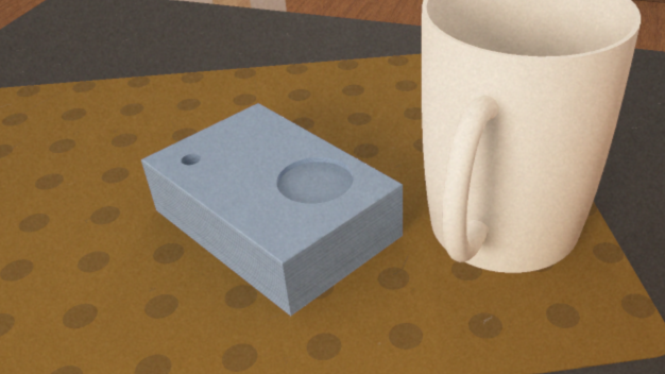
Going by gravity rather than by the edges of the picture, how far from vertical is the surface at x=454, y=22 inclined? 0 degrees.
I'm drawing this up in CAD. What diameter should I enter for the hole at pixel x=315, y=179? 0.04 m.
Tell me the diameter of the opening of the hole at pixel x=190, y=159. 0.01 m.
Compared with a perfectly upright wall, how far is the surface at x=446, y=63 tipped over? 0 degrees.
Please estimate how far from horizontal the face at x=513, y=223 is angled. 86 degrees.
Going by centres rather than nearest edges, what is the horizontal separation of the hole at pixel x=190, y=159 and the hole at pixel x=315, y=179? 0.07 m.
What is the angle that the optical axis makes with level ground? 37 degrees.
